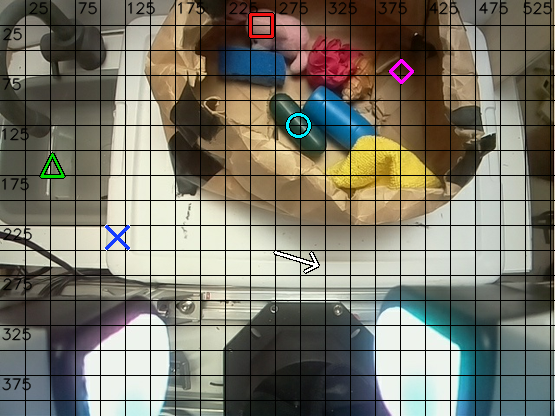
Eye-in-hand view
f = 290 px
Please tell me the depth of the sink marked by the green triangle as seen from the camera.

11.8 inches

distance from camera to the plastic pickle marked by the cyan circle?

10.7 inches

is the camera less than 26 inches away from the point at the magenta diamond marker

yes

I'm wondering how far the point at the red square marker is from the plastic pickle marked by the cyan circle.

3.9 inches

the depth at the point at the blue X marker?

11.1 inches

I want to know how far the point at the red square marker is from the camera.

10.3 inches

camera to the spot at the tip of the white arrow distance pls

11.0 inches

